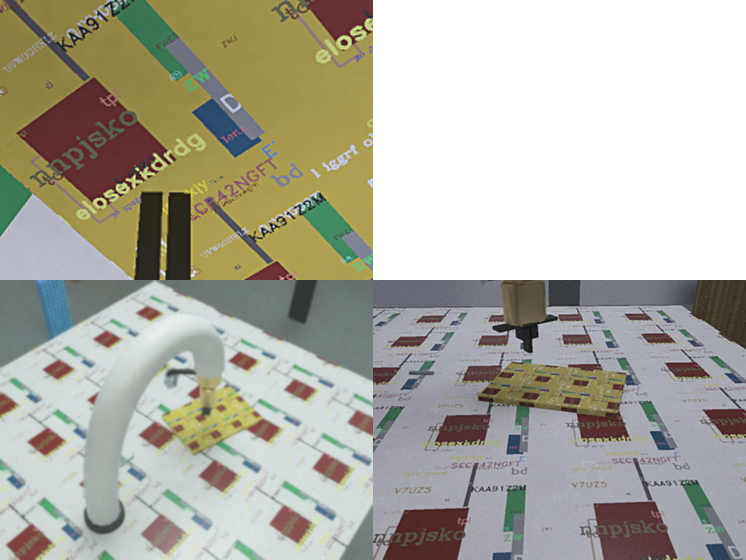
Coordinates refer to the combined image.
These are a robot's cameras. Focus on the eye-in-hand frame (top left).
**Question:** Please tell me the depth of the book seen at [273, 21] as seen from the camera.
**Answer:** Approximately 17.5 centimeters.

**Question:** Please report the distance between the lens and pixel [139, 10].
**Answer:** Approximately 17.3 centimeters.

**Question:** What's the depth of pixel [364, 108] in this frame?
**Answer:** Approximately 18.8 centimeters.

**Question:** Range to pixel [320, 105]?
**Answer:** Approximately 18.7 centimeters.

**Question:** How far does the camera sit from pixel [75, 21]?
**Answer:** Approximately 17.4 centimeters.

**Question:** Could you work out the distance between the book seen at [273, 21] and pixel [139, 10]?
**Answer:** Approximately 2.9 centimeters.

